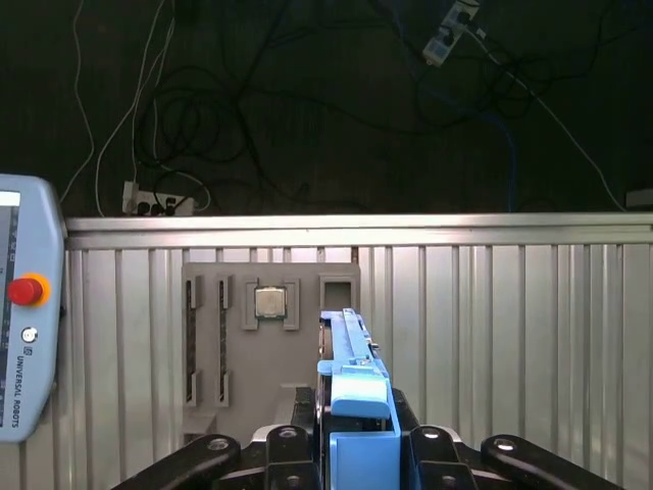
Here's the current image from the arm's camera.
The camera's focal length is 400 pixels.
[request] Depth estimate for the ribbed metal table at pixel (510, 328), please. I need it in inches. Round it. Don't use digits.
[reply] Nineteen inches.
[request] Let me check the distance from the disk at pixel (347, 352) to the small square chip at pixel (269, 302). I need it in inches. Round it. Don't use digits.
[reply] Twelve inches.
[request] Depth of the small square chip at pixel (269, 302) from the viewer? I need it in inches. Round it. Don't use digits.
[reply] Eighteen inches.
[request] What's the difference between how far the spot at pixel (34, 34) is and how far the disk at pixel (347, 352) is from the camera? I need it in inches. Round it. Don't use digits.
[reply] Forty-five inches.
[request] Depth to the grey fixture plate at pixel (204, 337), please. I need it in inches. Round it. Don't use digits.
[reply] Eighteen inches.
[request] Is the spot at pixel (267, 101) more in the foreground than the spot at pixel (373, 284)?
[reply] No.
